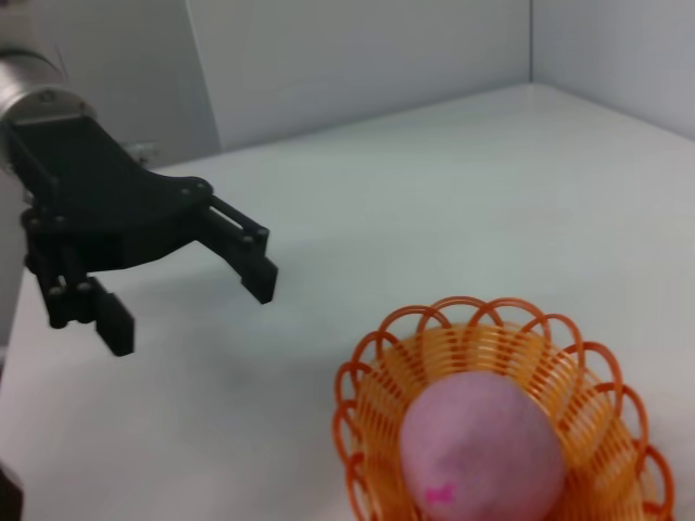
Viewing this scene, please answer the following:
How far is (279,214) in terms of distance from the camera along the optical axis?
57.9cm

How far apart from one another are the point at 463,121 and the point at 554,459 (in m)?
0.526

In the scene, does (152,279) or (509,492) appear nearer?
(509,492)

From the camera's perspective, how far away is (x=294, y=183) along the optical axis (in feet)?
2.078

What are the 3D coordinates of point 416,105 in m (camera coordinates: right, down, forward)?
(0.073, -0.185, 0.781)

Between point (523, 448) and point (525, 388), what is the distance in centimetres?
8.1

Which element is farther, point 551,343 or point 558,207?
point 558,207

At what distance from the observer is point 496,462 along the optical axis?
0.244 metres

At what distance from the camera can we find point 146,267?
52.3 cm

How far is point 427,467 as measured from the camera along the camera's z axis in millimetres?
253

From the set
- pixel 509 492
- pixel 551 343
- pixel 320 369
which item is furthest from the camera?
pixel 320 369

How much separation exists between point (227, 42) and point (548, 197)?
0.373 metres

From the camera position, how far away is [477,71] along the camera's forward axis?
78.3 centimetres

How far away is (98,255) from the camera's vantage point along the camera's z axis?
0.990ft

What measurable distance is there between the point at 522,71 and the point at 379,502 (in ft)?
2.159

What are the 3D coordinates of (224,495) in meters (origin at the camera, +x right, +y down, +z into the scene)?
(-0.061, 0.110, 0.311)

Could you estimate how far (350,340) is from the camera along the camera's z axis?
40.4 cm

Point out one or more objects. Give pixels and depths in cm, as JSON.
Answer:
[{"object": "basket", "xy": [369, 368], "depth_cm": 32.5}]
